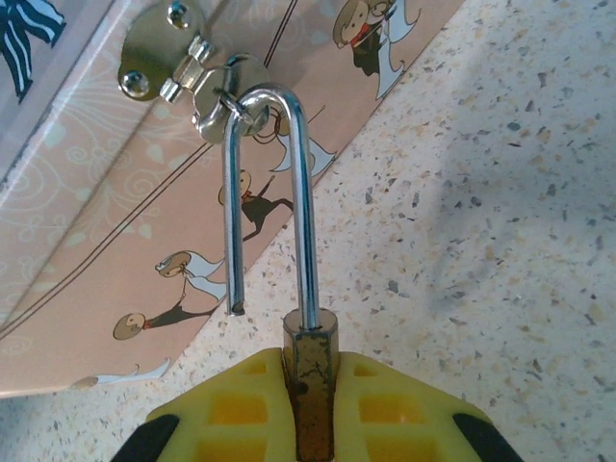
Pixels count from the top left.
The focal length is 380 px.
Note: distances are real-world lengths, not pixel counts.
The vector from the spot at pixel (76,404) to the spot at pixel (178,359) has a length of three inches.
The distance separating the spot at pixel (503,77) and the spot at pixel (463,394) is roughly four inches.
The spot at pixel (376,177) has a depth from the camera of five inches.
